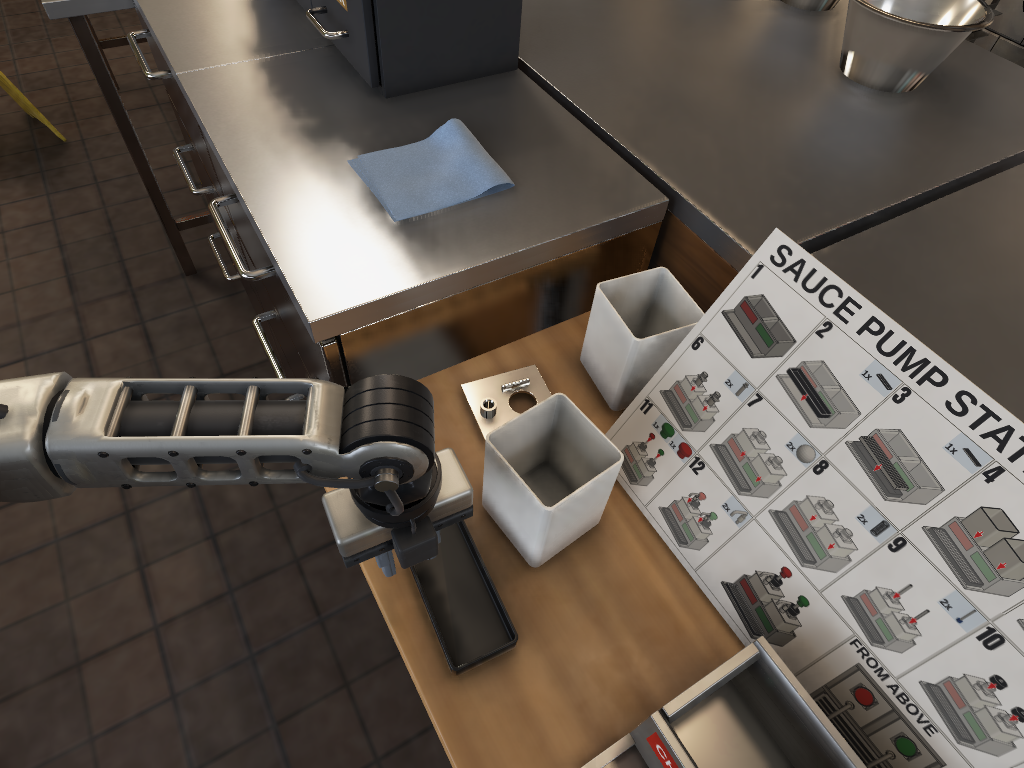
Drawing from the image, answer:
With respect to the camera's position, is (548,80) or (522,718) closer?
(522,718)

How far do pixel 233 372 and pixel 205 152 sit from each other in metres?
0.740

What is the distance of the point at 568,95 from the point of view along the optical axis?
101.9cm

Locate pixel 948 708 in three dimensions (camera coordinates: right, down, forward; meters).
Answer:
(0.333, 0.247, 0.479)

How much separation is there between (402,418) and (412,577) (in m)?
0.278

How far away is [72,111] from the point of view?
97.97 inches

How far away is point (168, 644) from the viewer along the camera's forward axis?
4.292 ft

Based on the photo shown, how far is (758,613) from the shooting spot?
1.911 ft

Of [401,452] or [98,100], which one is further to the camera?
[98,100]

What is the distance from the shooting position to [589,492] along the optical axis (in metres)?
0.562

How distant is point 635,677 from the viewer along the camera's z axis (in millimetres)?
574

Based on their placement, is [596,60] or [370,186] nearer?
[370,186]

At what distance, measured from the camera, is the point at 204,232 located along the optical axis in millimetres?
2101

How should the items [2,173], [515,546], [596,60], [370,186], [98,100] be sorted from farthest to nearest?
1. [98,100]
2. [2,173]
3. [596,60]
4. [370,186]
5. [515,546]

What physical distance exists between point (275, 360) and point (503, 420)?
1.752 ft

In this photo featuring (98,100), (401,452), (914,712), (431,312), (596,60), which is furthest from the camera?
(98,100)

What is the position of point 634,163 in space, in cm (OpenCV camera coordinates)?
(18.1, -32.7, 93.0)

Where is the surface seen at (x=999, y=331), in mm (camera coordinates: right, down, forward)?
(576, -62, 743)

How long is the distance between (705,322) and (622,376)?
0.401ft

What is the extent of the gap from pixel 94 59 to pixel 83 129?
1.209 m

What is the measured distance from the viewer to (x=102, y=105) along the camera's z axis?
2.529 metres

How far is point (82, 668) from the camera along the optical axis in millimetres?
1270

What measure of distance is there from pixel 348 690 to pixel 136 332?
120.7 cm
